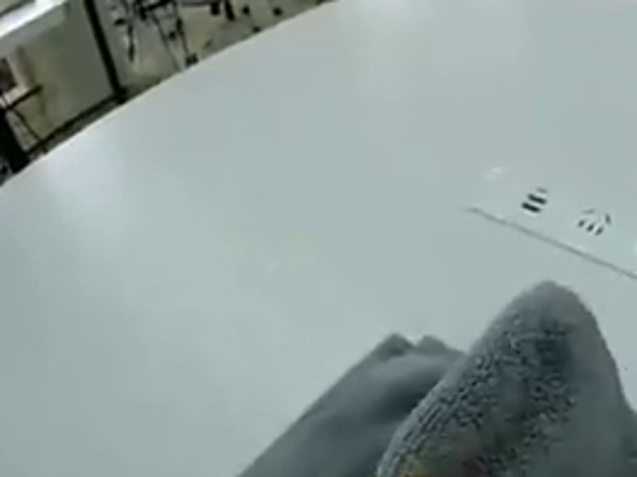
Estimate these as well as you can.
Checking: how far is pixel (228, 253) from my camera right now? A rough figure will do.
34 centimeters
Depth of pixel (219, 345) from the viewer? A rough figure will do.
28 centimeters
What's the depth to pixel (148, 262)? A rough figure will do.
35 centimeters
In terms of depth, which comes first from the camera: pixel (105, 299) or pixel (509, 119)?
Pixel (105, 299)
Nearer to camera: pixel (466, 231), or pixel (192, 144)?
Pixel (466, 231)
